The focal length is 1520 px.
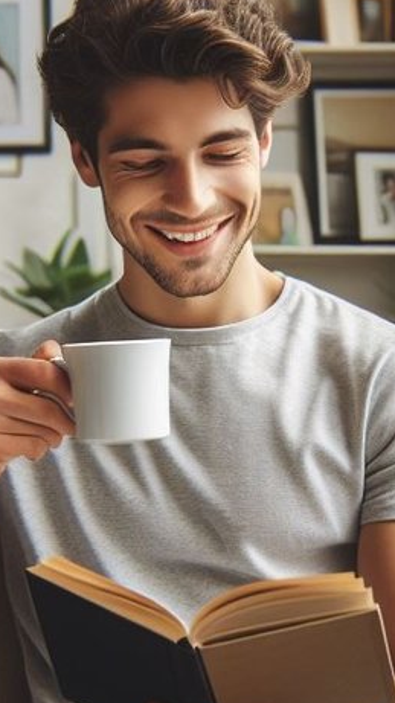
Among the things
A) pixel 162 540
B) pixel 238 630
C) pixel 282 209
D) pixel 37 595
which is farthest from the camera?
pixel 282 209

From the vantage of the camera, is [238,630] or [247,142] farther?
[247,142]

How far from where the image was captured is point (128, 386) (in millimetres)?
1300

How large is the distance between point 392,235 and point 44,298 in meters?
1.08

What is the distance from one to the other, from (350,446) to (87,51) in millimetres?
537

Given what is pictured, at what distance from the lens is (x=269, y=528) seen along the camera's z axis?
1.62 m

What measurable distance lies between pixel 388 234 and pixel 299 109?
0.48 meters

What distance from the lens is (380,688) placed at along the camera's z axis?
1089mm

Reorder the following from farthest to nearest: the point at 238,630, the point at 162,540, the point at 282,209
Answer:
1. the point at 282,209
2. the point at 162,540
3. the point at 238,630

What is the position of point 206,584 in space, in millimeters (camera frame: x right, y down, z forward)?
(10, 249, 1606)

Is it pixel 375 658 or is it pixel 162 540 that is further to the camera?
pixel 162 540

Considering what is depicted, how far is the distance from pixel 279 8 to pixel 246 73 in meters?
3.12

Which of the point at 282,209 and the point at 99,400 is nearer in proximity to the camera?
the point at 99,400

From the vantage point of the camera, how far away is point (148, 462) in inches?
66.1

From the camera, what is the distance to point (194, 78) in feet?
5.53

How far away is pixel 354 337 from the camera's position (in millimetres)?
1716

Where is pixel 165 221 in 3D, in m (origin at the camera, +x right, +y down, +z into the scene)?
(-0.04, -0.14, 1.68)

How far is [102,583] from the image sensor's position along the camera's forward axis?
1.21 metres

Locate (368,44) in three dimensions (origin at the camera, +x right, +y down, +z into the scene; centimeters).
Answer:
(51, -91, 458)

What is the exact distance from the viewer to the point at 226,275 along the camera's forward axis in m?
1.70

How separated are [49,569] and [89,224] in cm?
353

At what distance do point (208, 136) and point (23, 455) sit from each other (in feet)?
1.43

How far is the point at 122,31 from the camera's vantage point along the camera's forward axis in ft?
5.60
